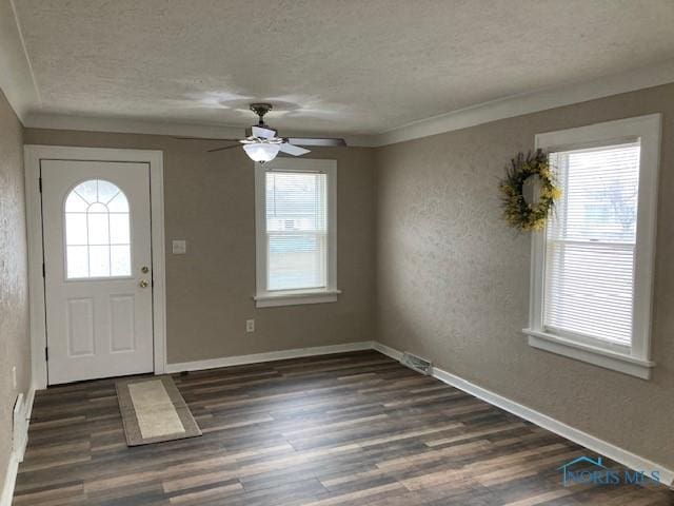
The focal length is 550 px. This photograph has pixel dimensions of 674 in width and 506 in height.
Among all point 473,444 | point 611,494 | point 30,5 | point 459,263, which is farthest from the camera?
point 459,263

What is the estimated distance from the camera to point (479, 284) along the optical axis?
4551 millimetres

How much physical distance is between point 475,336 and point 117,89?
131 inches

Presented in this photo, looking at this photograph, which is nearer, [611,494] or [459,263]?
[611,494]

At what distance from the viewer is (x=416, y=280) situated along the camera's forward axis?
17.9 feet

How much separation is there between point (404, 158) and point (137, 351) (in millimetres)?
3184

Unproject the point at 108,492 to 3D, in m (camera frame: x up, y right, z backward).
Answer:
(-1.32, -1.26, -3.05)

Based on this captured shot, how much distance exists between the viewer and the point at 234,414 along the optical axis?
4215 millimetres

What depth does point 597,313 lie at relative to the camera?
3.56m

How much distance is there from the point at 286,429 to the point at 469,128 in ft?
9.17

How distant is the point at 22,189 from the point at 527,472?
424 centimetres

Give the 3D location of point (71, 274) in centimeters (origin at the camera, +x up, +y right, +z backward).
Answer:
(-19, -236, -489)

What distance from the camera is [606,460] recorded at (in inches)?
135

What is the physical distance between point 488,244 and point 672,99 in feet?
5.62

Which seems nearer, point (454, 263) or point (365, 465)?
point (365, 465)

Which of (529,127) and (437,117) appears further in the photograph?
(437,117)

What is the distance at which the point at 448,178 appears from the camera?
488 centimetres

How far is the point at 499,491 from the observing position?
10.1 feet

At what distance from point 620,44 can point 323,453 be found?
287 cm

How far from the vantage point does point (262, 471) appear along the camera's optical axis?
10.8 feet

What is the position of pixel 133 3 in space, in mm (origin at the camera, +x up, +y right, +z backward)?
(994, -814, -2203)

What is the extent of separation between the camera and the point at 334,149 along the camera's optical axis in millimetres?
5844

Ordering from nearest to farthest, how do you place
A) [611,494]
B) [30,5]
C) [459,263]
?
[30,5] < [611,494] < [459,263]
